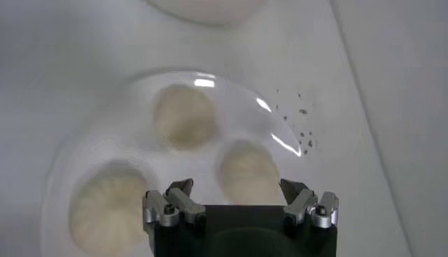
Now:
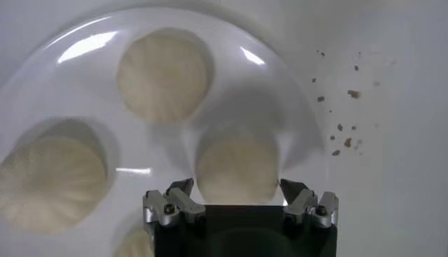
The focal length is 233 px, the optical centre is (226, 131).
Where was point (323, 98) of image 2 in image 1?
[285, 117]
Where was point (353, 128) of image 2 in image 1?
[310, 133]
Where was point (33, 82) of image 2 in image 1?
[94, 132]
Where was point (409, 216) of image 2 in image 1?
[361, 186]
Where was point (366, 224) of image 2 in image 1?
[339, 198]
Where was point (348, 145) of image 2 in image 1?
[311, 145]
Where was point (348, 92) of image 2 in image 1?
[300, 111]
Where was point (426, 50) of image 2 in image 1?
[333, 82]
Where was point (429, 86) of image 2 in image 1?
[342, 102]
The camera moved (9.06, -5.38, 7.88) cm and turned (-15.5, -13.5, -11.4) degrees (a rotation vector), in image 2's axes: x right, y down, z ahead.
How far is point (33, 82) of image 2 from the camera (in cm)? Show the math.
Same point in image 1: (94, 132)
Lens distortion: small
Corrected for the turn = (94, 132) rotated by (15.5, 13.5, 11.4) degrees = (163, 51)
Shift in x = 163 - 33 = 130 px
Pixels from centre = 163 - 226 = -63 px
Depth = (focal length * move right - pixels from centre * move ahead) / shift = (233 * 9.06 - (-63) * 7.88) / 130 = (2110.98 - (-496.44)) / 130 = 2607.42 / 130 = 20.1 cm
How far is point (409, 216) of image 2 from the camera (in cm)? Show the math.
Same point in image 1: (361, 186)
Lens distortion: small
Corrected for the turn = (361, 186) rotated by (15.5, 13.5, 11.4) degrees = (428, 161)
Shift in y = 161 - 216 = -55 px
Pixels from centre = 161 - 131 = 30 px
Depth = (focal length * move down - pixels from centre * move ahead) / shift = (233 * (-5.38) - 30 * 7.88) / (-55) = (-1253.54 - 236.4) / (-55) = -1489.94 / (-55) = 27.1 cm
